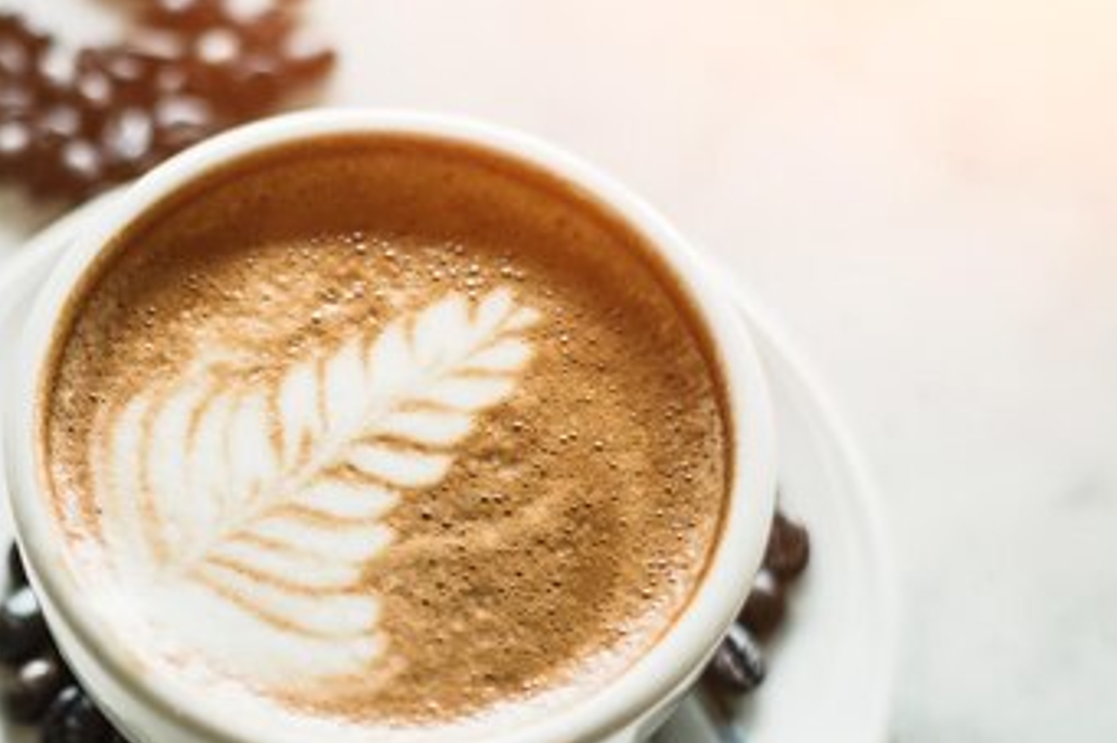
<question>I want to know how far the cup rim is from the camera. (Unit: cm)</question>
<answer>about 45.2 cm</answer>
